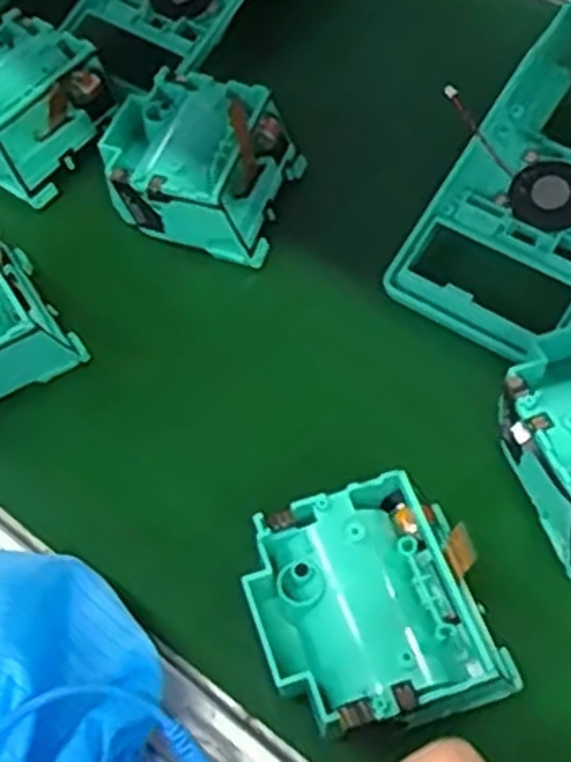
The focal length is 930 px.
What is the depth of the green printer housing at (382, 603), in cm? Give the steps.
Edges: (338, 490), (414, 728)
True size ≈ 8.4 cm
Apparent size = sqrt((414 - 338)^2 + (728 - 490)^2) = 250 px
Distance = focal length * true size / apparent size = 930 * 8.4 / 250 = 31.2 cm
